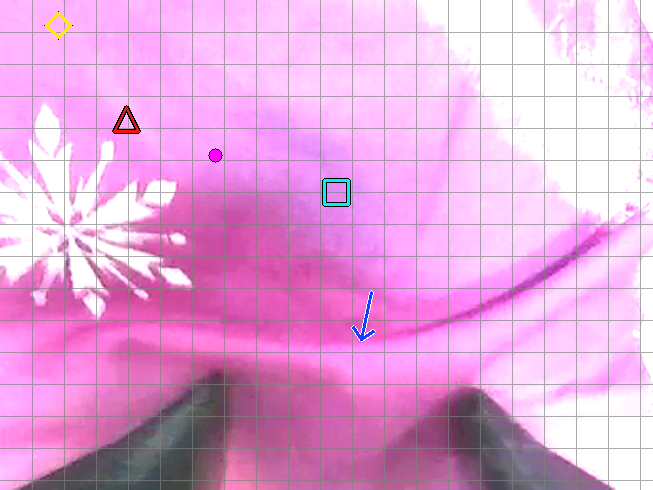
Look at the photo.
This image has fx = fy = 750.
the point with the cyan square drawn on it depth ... 5 inches
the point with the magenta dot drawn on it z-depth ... 5 inches
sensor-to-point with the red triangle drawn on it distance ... 5 inches
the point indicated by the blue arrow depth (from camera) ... 6 inches
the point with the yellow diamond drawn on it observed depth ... 5 inches
